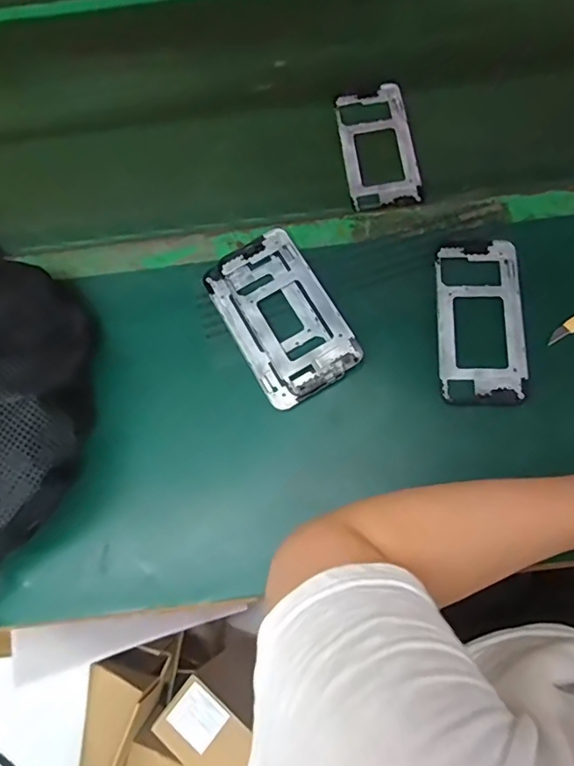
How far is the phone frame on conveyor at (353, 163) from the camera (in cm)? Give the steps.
Edges: (357, 95), (379, 207)
Actual span ≈ 12.1 cm
Span in the image = sqrt((379 - 357)^2 + (207 - 95)^2) = 114 px
Focal length ≈ 490 px
Depth = focal length * actual span / span in the image = 490 * 12.1 / 114 = 52.0 cm
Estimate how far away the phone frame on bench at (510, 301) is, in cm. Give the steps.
Edges: (493, 240), (504, 404)
Actual span ≈ 14.8 cm
Span in the image = sqrt((504 - 493)^2 + (404 - 240)^2) = 164 px
Depth = focal length * actual span / span in the image = 490 * 14.8 / 164 = 44.2 cm
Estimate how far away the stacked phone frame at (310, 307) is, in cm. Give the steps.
Edges: (239, 249), (323, 388)
Actual span ≈ 14.9 cm
Span in the image = sqrt((323 - 239)^2 + (388 - 249)^2) = 162 px
Depth = focal length * actual span / span in the image = 490 * 14.9 / 162 = 45.1 cm
